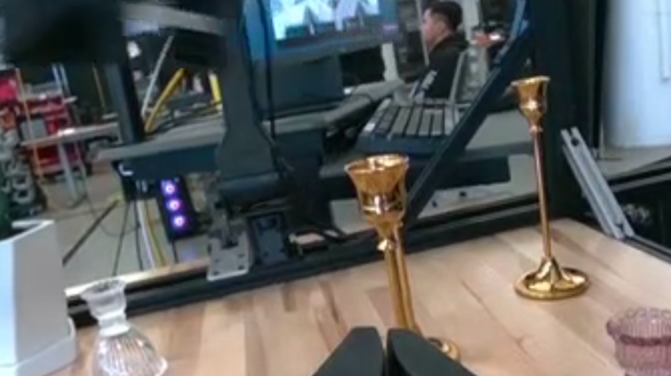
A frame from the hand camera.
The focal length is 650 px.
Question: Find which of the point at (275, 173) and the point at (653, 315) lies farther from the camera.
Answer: point at (275, 173)

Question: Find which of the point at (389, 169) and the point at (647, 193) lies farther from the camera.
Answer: point at (647, 193)

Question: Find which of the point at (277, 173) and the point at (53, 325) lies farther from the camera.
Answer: point at (277, 173)

